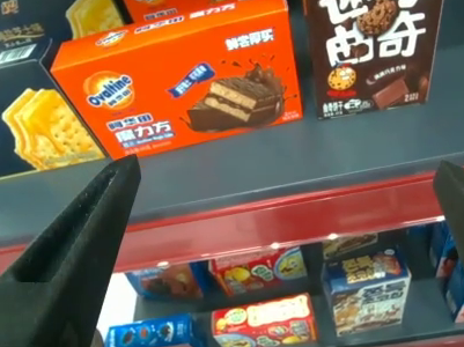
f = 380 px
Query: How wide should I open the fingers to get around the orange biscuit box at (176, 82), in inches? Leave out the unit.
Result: 4.0
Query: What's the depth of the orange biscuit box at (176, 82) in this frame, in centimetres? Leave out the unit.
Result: 28.4
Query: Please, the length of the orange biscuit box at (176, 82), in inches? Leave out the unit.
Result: 6.8
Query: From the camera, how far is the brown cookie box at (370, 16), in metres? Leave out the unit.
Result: 0.255
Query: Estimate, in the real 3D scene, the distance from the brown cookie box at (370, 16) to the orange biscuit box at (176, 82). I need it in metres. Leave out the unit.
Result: 0.146
